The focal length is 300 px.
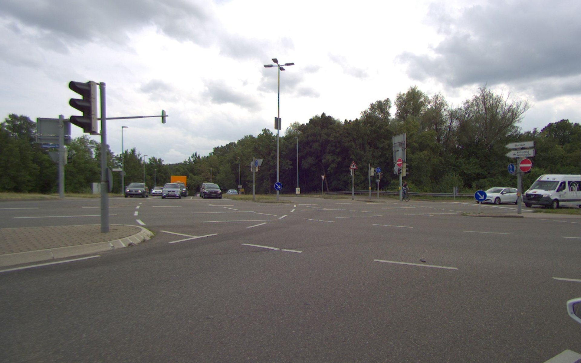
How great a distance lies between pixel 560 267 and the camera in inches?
218

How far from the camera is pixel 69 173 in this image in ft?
211

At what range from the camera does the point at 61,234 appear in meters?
6.44

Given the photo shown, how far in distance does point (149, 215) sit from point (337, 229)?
7085mm

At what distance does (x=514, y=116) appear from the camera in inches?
1982

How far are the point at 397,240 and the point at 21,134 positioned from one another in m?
87.2

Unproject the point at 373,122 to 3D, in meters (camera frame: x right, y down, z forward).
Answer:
(12.13, -8.95, 44.92)

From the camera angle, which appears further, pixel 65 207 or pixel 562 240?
pixel 65 207

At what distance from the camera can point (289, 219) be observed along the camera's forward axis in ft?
38.0

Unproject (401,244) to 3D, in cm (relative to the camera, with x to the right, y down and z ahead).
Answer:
(260, 141, 713)

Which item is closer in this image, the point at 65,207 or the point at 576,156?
the point at 65,207

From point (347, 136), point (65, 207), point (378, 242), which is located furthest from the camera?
point (347, 136)

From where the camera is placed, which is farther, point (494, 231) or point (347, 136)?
point (347, 136)

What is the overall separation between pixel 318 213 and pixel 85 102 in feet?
32.6

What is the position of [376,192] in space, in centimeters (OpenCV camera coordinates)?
(1150, 115, 4064)

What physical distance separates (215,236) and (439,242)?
18.6 feet

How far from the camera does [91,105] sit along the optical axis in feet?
22.5

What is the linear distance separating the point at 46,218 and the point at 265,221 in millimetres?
7051

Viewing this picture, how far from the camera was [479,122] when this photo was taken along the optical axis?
2133 inches

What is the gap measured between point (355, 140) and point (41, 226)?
40260 mm

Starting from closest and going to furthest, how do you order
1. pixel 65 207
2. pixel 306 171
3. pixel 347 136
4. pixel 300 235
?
pixel 300 235
pixel 65 207
pixel 347 136
pixel 306 171

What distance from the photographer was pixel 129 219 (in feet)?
32.6

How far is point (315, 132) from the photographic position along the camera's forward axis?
4698cm
